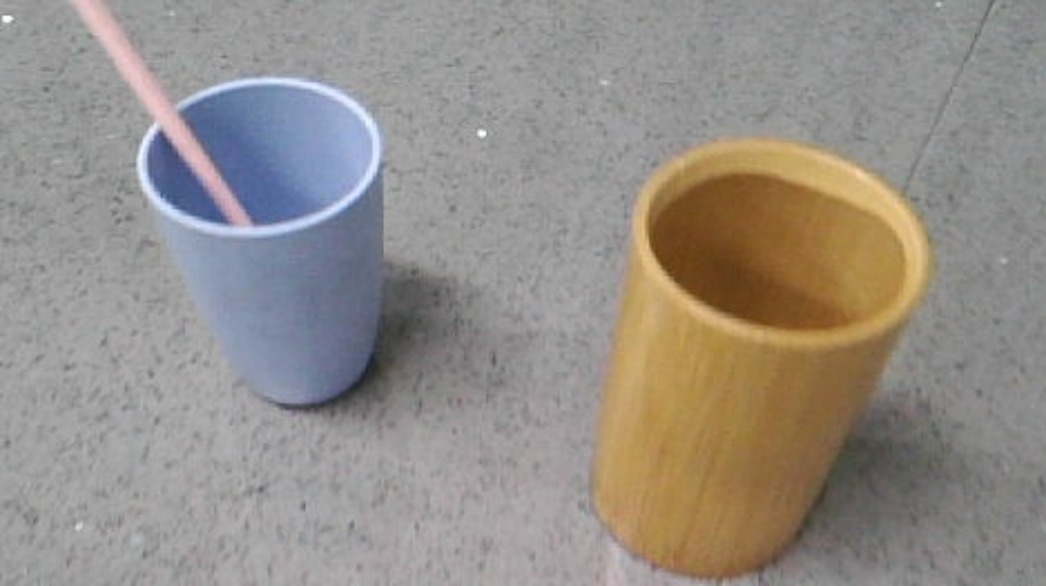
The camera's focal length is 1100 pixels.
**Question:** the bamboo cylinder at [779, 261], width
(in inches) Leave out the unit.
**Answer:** 3.0

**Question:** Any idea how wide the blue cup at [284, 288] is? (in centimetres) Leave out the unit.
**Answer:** 7.1

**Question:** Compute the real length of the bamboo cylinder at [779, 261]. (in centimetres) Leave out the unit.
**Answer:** 14.6

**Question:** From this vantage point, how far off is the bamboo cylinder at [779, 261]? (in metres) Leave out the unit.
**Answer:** 0.351

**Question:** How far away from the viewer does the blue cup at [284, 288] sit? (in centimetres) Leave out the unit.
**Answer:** 36.0

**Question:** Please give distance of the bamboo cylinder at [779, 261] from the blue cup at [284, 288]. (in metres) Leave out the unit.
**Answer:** 0.160

